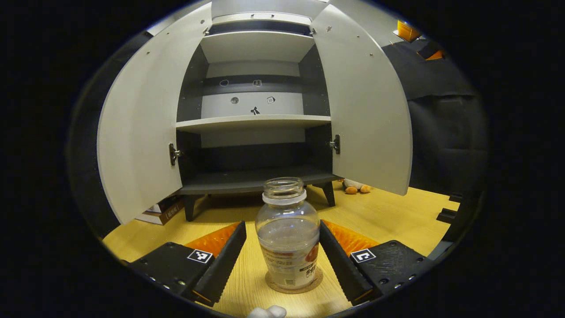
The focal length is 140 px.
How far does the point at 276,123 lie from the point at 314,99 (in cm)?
22.1

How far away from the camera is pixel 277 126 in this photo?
1.574ft

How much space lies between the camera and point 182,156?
12.86 inches

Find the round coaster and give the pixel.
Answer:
[299, 290]

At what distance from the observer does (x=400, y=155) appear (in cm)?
18.1

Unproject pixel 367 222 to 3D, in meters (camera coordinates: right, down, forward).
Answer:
(0.240, 0.195, 0.304)

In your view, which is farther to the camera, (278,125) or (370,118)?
(278,125)

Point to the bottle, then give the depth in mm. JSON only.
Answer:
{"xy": [289, 234], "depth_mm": 106}

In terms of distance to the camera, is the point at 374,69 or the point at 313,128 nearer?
the point at 374,69

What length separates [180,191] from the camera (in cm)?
28.9

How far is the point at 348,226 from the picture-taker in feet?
1.004

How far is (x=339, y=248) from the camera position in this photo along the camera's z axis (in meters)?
0.084

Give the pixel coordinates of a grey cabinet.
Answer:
(254, 126)

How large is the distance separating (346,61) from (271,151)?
1.589 ft

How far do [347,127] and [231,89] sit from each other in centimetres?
52.6

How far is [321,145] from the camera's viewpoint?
472 mm

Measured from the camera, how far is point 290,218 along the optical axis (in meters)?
0.111

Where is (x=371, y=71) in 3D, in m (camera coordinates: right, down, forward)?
(0.191, -0.217, 0.196)

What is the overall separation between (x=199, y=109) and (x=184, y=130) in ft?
0.716

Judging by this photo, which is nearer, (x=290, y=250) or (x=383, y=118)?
(x=290, y=250)
